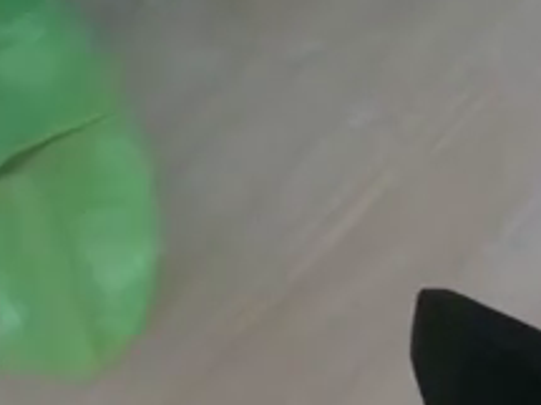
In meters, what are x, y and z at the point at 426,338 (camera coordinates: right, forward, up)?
(0.019, 0.108, -0.017)

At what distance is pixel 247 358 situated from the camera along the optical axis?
17.7 centimetres

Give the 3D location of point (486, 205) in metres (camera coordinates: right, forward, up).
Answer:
(0.047, 0.193, 0.000)

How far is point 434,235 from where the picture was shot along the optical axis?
0.620ft

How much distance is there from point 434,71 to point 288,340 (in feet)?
0.22

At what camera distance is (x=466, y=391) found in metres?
0.10

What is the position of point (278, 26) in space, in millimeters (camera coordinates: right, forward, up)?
(1, 176, 38)

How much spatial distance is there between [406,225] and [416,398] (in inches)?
1.53

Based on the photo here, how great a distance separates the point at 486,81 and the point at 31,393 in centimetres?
12.0

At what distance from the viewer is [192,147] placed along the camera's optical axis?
17.2 centimetres

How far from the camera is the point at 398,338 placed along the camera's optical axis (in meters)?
0.19

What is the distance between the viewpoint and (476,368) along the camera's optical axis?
0.310ft

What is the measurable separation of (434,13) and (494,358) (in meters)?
0.11

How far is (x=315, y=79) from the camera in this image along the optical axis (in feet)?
0.59

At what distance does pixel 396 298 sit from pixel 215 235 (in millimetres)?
43

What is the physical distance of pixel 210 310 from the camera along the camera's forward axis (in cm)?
17.4

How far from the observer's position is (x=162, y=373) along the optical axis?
172mm
